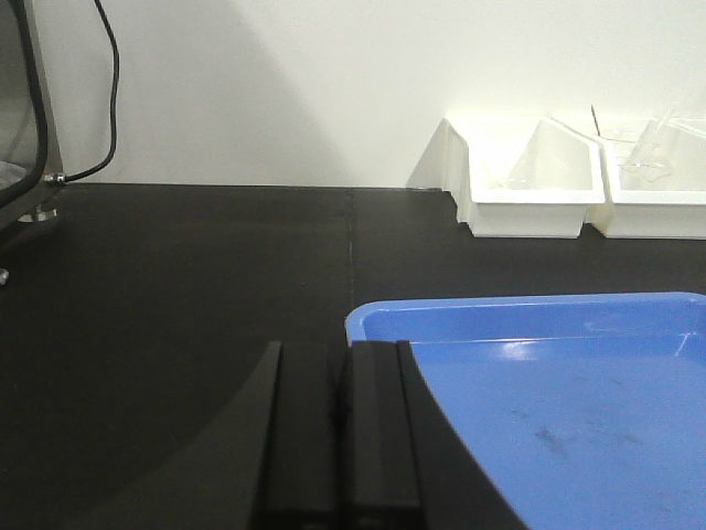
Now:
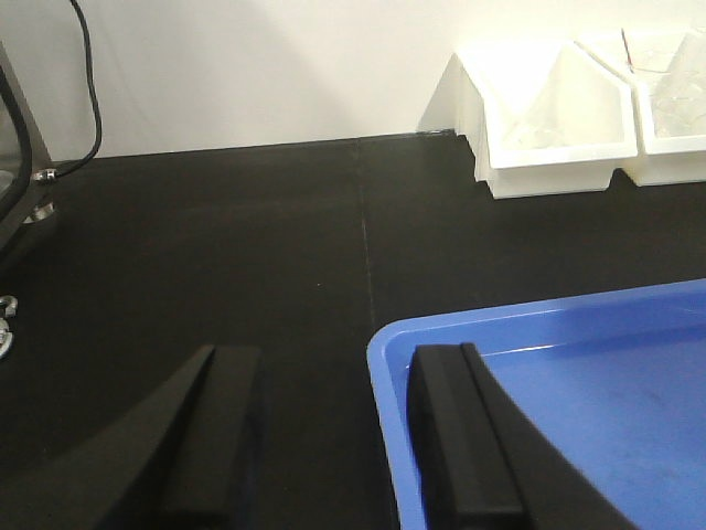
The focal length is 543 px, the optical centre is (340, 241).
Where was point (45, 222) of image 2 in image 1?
[45, 223]
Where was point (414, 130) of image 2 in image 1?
[403, 186]
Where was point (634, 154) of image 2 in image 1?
[602, 200]
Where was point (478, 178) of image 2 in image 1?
[460, 220]
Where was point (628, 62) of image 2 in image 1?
[597, 134]
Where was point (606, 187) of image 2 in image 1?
[577, 235]
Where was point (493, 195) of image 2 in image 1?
[473, 234]
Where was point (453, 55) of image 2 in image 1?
[443, 120]
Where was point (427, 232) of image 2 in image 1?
[410, 254]
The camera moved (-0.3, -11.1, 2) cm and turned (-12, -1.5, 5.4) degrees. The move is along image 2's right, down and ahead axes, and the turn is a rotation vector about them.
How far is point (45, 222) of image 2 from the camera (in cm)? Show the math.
Match in image 1: (45, 223)
Lens distortion: small
Without the rotation = (45, 223) rotated by (12, 1.5, -5.4) degrees = (51, 136)
Disparity in y = 136 - 222 = -86 px
Pixels from centre = 136 - 241 = -105 px
Depth = (focal length * move down - pixels from centre * move ahead) / disparity = (543 * (-11.1) - (-105) * 2) / (-86) = (-6027.3 - (-210)) / (-86) = -5817.3 / (-86) = 67.6 cm
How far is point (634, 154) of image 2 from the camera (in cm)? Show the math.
Match in image 1: (602, 200)
Lens distortion: small
Without the rotation = (602, 200) rotated by (12, 1.5, -5.4) degrees = (621, 54)
Disparity in y = 54 - 154 = -100 px
Pixels from centre = 54 - 241 = -187 px
Depth = (focal length * move down - pixels from centre * move ahead) / disparity = (543 * (-11.1) - (-187) * 2) / (-100) = (-6027.3 - (-374)) / (-100) = -5653.3 / (-100) = 56.5 cm
